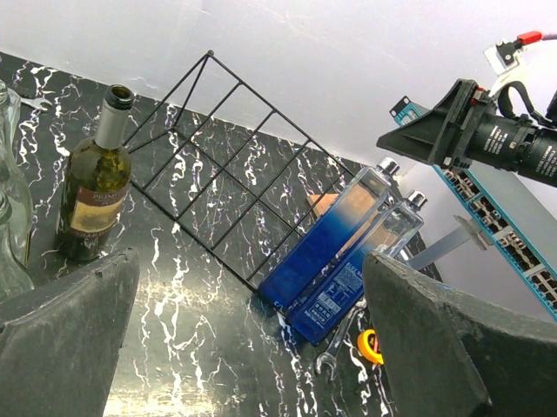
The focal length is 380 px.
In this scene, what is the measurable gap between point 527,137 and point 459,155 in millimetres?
67

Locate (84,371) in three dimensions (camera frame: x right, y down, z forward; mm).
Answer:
(-54, 45, 100)

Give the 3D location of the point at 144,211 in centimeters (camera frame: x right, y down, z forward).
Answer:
(-23.9, 0.6, 65.5)

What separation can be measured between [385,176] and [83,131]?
1.844ft

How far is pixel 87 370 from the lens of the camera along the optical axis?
0.101 m

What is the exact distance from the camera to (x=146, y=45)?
76.6cm

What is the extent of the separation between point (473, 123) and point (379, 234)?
24.5cm

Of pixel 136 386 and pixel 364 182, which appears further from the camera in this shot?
pixel 364 182

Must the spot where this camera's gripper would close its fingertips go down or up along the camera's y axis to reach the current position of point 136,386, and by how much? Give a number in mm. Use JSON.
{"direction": "down", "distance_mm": 216}

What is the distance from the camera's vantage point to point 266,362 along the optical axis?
60.0 centimetres

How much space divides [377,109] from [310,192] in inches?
11.77

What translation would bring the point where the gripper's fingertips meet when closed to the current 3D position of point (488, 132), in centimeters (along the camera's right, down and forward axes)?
(24.8, -10.5, 28.9)

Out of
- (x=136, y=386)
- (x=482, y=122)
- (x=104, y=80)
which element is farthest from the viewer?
(x=104, y=80)

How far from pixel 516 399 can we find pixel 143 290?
0.567m

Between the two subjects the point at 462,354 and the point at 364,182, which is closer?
the point at 462,354

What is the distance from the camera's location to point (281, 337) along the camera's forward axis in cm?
64.4

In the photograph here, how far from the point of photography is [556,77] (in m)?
0.904

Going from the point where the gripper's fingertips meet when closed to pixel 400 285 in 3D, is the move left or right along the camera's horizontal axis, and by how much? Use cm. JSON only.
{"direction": "right", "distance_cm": 4.8}

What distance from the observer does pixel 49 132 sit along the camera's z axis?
65.2 cm

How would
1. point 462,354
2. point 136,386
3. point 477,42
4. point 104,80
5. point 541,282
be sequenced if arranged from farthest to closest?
point 477,42 > point 104,80 > point 541,282 > point 136,386 > point 462,354

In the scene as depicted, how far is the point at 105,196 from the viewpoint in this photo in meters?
0.442

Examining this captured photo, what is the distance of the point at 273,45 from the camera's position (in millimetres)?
824

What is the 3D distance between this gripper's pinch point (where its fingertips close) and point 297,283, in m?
0.508

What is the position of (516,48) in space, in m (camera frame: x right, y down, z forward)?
(0.260, -0.175, 0.425)

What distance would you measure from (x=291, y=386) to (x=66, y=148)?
1.853 feet

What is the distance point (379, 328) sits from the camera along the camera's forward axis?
0.132 meters
